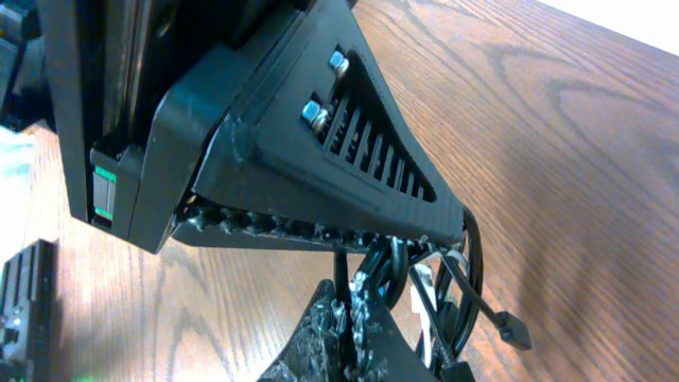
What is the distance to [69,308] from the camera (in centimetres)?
42.4

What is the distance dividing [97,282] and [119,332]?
88 millimetres

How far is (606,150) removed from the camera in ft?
1.025

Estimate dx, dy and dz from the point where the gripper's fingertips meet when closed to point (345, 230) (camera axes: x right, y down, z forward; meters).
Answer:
(0.003, -0.023, 0.004)

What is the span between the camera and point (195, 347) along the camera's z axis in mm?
342

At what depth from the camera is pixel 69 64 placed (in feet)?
0.166

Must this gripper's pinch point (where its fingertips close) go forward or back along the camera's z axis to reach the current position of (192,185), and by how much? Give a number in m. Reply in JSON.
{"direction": "back", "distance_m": 0.027}

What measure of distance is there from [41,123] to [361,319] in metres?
0.077

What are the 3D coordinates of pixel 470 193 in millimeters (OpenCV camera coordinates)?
(130, 4, 333)

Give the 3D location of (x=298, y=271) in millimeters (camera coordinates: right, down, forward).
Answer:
(-38, 83, 349)

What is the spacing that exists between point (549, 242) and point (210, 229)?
0.295 metres

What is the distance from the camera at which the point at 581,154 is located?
0.317m

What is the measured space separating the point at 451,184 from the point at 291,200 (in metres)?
0.302

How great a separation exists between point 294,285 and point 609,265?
268 millimetres

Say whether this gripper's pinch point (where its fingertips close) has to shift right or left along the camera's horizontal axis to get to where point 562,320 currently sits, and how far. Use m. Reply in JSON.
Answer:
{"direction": "right", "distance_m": 0.171}

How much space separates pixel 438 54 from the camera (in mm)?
445

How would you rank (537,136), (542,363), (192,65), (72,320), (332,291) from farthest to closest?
(72,320), (537,136), (542,363), (332,291), (192,65)

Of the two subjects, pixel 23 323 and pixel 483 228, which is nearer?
pixel 483 228

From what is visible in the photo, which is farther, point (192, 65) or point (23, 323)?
point (23, 323)

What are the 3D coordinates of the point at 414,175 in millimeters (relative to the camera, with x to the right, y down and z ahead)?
(23, -4, 103)

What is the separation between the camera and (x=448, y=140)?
37.3cm

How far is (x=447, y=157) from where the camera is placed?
36.2 cm

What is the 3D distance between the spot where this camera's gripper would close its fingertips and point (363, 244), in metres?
0.021

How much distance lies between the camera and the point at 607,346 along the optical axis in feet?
0.790

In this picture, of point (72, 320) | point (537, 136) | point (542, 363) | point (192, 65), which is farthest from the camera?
point (72, 320)

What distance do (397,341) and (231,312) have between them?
1.067 feet

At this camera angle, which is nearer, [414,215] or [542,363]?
[414,215]
